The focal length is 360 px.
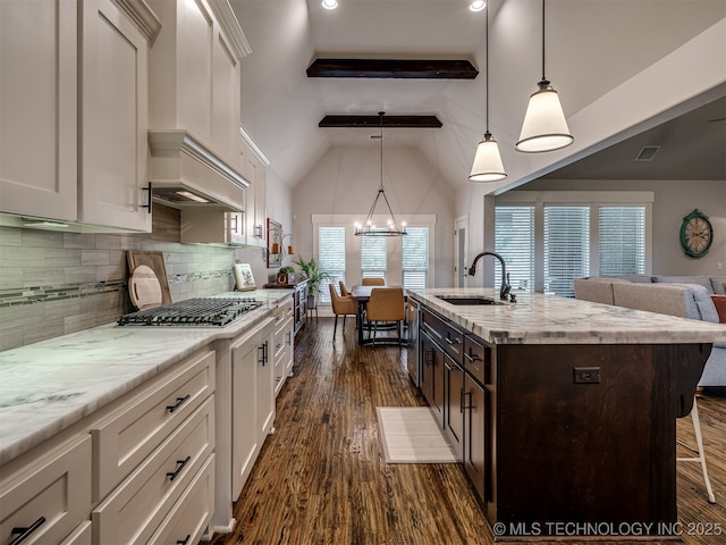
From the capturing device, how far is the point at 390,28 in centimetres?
392

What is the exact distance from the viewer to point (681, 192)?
673 cm

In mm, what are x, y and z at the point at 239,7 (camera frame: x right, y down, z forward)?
(-919, -1978, 2689)

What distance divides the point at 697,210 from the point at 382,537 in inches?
326

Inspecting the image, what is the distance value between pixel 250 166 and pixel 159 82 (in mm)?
1798

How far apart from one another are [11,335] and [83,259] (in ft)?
1.48

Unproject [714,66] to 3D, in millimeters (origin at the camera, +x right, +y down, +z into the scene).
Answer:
(2045, -1199, 2098)

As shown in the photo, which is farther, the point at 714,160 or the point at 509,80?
the point at 714,160

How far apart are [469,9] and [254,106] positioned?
7.78 feet

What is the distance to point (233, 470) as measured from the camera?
168 centimetres

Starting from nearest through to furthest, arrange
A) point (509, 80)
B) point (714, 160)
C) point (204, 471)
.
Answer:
point (204, 471) < point (509, 80) < point (714, 160)

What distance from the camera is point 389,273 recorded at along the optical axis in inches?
315

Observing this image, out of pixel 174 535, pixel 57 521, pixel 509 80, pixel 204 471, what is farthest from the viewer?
pixel 509 80

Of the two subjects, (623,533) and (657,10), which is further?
(657,10)

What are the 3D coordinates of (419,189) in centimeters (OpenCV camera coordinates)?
(124, -184, 795)

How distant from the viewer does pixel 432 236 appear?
796 cm

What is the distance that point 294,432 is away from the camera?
2.62m

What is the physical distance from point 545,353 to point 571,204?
6.26 m

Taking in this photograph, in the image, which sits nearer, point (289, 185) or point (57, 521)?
point (57, 521)

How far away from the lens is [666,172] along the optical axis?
6430 millimetres

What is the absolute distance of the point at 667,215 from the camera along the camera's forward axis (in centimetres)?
675

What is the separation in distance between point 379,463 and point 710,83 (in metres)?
3.01

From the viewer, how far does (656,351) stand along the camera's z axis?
5.13 feet
